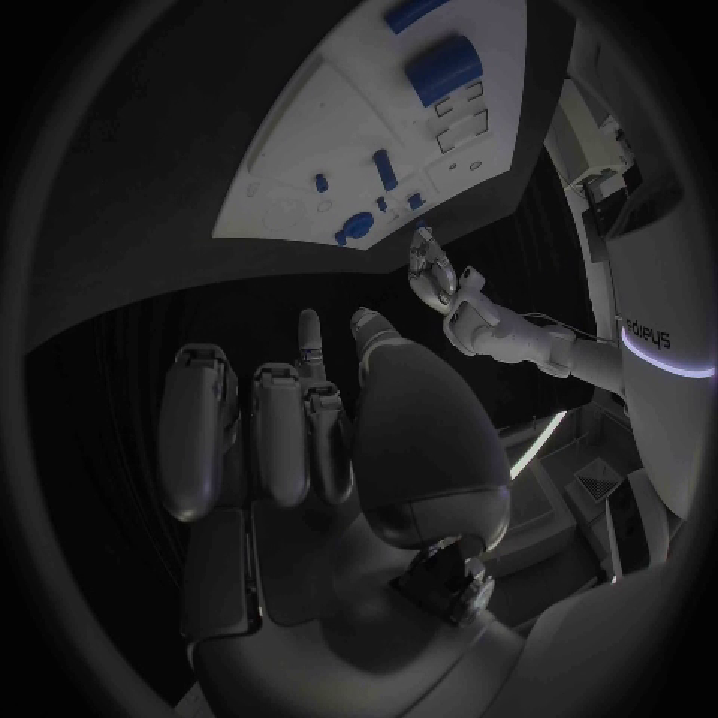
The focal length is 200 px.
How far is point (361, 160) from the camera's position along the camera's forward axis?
187 millimetres

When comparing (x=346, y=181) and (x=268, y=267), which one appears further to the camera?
(x=268, y=267)

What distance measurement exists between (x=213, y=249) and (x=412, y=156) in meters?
0.29

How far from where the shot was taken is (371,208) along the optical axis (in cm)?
31.2

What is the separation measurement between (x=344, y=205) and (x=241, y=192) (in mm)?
157

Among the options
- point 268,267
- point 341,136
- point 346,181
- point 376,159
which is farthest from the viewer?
point 268,267

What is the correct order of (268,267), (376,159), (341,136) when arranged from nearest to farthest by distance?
1. (341,136)
2. (376,159)
3. (268,267)

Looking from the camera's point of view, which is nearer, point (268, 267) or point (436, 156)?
point (436, 156)

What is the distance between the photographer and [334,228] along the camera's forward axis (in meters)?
0.33

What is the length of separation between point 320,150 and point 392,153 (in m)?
0.09

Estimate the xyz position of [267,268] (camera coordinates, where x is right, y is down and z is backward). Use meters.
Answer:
(-0.180, -0.148, -0.384)

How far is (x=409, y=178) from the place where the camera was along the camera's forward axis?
0.25 meters

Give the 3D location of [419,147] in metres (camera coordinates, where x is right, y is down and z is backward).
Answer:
(0.081, -0.206, -0.188)

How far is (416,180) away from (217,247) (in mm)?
312

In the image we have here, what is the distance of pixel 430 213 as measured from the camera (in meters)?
0.40

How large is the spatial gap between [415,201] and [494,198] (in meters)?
0.29

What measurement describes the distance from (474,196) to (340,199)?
0.34 metres

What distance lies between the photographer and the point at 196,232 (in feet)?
0.63

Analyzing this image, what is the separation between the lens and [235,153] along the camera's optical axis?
130mm

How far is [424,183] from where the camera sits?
10.57 inches

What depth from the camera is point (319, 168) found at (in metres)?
0.18

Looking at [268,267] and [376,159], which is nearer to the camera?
[376,159]

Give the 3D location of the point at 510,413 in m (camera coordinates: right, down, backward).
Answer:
(0.936, 0.268, -0.968)
